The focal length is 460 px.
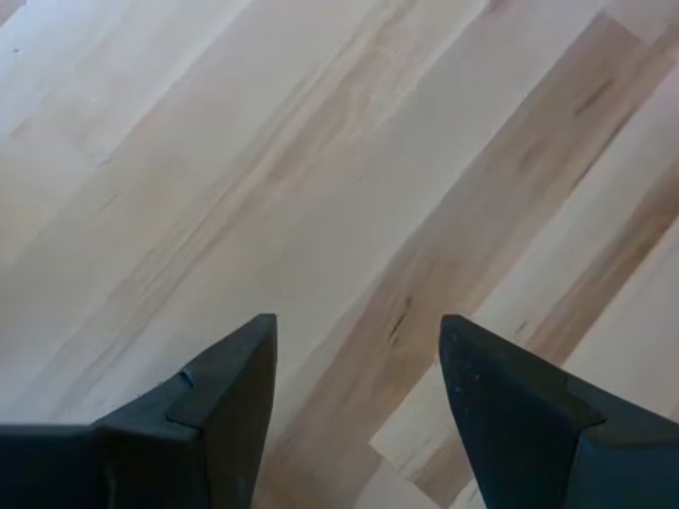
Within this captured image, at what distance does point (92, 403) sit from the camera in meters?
0.204

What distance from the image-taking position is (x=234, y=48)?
0.730 ft

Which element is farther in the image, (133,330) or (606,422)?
(133,330)

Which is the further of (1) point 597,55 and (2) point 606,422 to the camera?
(1) point 597,55

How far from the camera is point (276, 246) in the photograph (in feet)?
0.696

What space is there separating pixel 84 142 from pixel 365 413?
7.28 inches

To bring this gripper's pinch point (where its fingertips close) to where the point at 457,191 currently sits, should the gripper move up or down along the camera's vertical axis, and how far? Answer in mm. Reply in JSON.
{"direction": "up", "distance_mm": 49}

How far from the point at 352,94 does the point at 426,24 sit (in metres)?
0.050

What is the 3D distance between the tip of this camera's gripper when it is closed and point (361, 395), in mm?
104

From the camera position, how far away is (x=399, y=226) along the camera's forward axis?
0.213 metres

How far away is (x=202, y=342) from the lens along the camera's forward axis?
20.7cm

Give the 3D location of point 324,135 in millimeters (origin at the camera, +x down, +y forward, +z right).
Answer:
(-57, 218, -7)

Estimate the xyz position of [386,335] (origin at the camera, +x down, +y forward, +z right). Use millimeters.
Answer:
(37, 208, 21)

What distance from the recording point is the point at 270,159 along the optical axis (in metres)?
0.217

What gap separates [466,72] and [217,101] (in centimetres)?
12.0

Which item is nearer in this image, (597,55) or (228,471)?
(228,471)

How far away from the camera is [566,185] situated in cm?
21.6

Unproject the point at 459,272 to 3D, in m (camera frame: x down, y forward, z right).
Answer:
(0.008, 0.211, 0.054)

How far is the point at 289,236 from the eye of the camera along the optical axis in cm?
21.3

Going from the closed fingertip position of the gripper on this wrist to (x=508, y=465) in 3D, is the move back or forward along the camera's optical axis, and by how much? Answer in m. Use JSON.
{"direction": "back", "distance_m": 0.032}

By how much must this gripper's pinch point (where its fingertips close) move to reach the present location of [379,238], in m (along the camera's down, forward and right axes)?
(-0.028, 0.103, 0.012)

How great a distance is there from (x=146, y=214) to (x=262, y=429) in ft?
0.501

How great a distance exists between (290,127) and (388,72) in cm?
5.4

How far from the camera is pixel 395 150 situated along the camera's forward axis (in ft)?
0.712
